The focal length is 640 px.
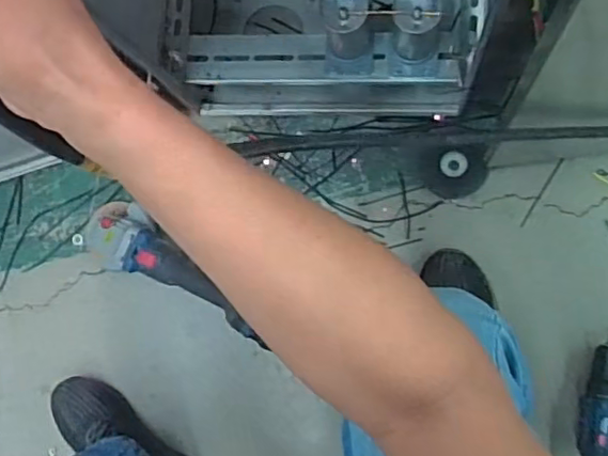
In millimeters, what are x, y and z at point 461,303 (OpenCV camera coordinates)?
(118, 57, 486)

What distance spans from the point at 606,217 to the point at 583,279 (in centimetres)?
9.5

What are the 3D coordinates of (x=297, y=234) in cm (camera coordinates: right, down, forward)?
(-0.3, 0.3, 31.5)

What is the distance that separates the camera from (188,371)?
3.312ft

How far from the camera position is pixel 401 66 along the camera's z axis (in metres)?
0.880

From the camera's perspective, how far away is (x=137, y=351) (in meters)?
1.023

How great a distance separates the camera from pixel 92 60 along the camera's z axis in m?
0.267

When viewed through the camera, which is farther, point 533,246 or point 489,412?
point 533,246

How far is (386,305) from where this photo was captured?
1.080 feet

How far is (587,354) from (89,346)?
76.1 centimetres

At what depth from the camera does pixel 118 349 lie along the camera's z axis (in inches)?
40.42

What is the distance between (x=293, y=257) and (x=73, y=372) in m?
0.831

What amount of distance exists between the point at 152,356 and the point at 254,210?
2.555 feet

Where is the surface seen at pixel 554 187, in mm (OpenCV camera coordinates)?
(366, -59, 954)

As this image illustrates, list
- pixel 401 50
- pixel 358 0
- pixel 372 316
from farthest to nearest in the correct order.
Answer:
pixel 401 50, pixel 358 0, pixel 372 316

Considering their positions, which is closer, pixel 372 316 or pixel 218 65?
pixel 372 316

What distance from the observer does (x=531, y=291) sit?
0.958 metres

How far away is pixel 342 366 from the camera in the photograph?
1.116 ft

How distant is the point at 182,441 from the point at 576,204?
0.702m

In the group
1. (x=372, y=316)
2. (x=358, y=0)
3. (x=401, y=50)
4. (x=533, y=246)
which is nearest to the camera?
(x=372, y=316)

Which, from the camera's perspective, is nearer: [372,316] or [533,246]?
[372,316]

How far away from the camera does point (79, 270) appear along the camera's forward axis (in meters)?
1.026

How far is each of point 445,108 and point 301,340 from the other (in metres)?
0.662
